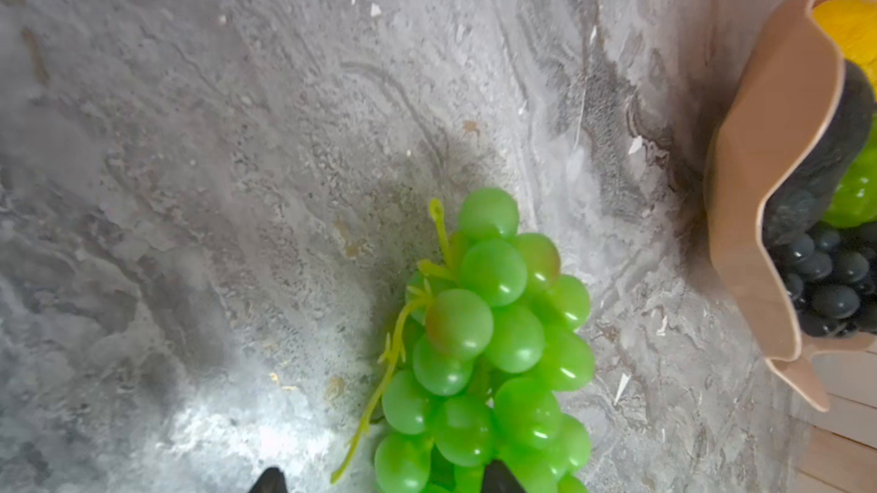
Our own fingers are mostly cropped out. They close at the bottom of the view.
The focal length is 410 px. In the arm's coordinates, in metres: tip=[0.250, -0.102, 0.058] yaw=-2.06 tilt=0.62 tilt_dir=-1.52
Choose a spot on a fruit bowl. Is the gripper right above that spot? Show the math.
Fruit bowl: at (778, 118)
Going straight down, the gripper lands at: (302, 397)
Error right in the picture ≈ 0.192 m
Error up in the picture ≈ 0.090 m
Picture right, in the arm's axes = (cos(yaw), sin(yaw)) = (cos(-2.06), sin(-2.06)) = (-0.470, -0.883)
Picture up, in the arm's axes = (-sin(yaw), cos(yaw)) = (0.883, -0.470)
Move = error right × picture right + error up × picture up = 0.192 × (-0.470, -0.883) + 0.090 × (0.883, -0.470) = (-0.011, -0.212) m
New position = tip + move = (0.250, -0.102) + (-0.011, -0.212) = (0.239, -0.314) m
Distance to move = √((-0.011)² + (-0.212)²) = 0.212 m
Lined up (within 0.02 m)? 0.212 ≥ 0.02, so no
